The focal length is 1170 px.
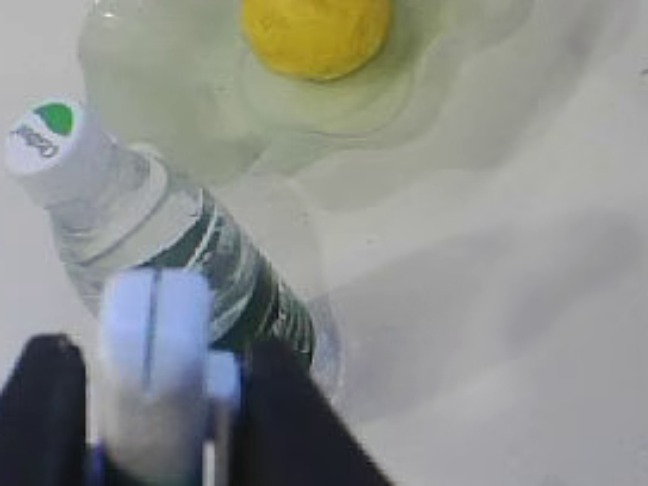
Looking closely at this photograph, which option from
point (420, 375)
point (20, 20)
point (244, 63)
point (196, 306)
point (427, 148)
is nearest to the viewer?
point (196, 306)

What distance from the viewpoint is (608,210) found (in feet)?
1.55

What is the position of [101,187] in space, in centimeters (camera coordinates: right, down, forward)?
(-7.0, -1.7, 36.3)

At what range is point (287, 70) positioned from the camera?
1.781ft

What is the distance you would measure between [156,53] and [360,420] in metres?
0.23

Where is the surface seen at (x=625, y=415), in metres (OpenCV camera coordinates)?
(0.102, 0.058, 0.430)

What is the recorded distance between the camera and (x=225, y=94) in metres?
0.59

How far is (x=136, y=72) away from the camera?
0.58 metres

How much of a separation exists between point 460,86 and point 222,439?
17.47 inches

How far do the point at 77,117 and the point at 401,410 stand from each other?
0.18 metres

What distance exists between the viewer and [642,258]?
45.8 cm

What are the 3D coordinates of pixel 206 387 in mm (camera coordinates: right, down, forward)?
(-10, 13, 103)

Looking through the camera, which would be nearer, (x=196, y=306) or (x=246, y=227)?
(x=196, y=306)

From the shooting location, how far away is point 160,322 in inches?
3.98

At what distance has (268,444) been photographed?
0.310ft

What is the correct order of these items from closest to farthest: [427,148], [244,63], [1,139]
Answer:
1. [427,148]
2. [244,63]
3. [1,139]

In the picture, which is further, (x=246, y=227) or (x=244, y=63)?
(x=244, y=63)

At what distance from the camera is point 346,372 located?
1.583 feet

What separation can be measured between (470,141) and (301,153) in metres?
0.08

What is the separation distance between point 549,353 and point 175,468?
364 mm

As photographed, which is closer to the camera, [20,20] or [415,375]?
[415,375]

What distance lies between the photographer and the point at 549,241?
47.7 cm
